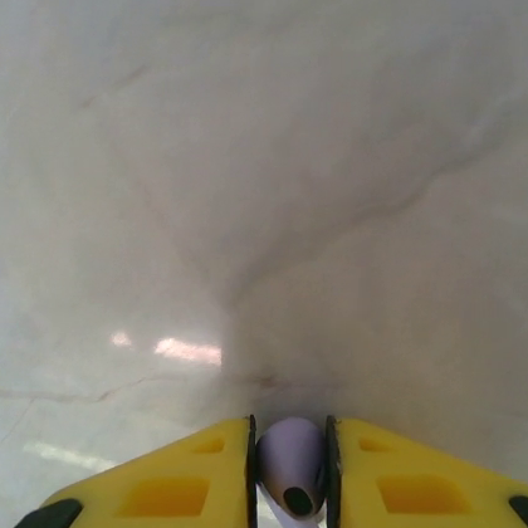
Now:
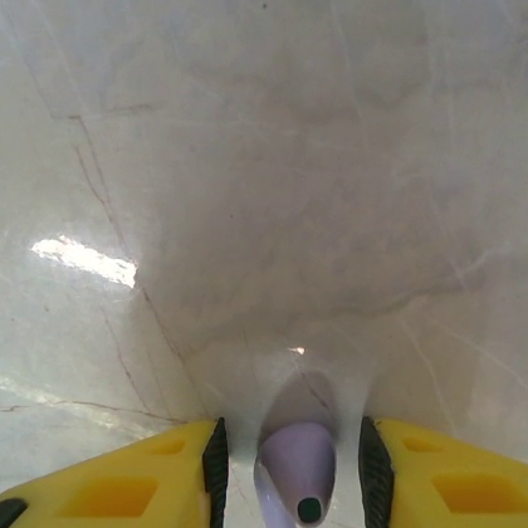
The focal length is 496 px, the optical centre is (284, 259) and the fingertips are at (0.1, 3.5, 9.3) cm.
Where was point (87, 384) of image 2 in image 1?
[157, 356]
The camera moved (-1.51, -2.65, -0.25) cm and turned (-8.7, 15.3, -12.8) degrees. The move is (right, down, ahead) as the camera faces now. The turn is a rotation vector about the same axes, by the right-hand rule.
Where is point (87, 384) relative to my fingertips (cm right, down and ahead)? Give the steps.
Match in image 1: (157, 356)
Lens distortion: small
Without the rotation = (157, 356) rotated by (8.7, -15.3, 12.8) degrees = (-7, 237)
Disparity in y = 237 - 384 = -147 px
Pixels from centre = 237 - 259 = -22 px
Depth = (focal length * move down - pixels from centre * move ahead) / disparity = (496 * (-2.65) - (-22) * (-0.25)) / (-147) = (-1314.4 - 5.5) / (-147) = -1319.9 / (-147) = 9.0 cm
Right of the camera = (x - centre x) * depth / focal length = (87 - 284) * 9.0 / 496 = -3.6 cm
Down from the camera = (y - centre y) * depth / focal length = (384 - 259) * 9.0 / 496 = 2.3 cm
Offset = (right, down, depth) - fingertips = (-3.6, 2.3, 9.0) - (0.1, 3.5, 9.3) = (-3.7, -1.2, -0.3) cm
Between the fingers? maybe
